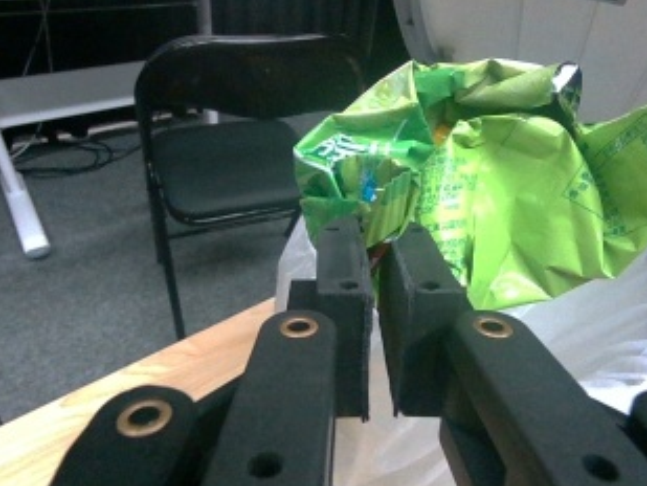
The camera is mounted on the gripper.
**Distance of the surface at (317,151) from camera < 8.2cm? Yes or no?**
no

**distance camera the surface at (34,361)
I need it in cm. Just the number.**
110.9

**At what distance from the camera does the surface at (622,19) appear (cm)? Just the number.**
21.4

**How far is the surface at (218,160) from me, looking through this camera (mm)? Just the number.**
1055

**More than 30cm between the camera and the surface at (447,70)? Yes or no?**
no

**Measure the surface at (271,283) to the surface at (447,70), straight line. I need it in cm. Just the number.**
127.1

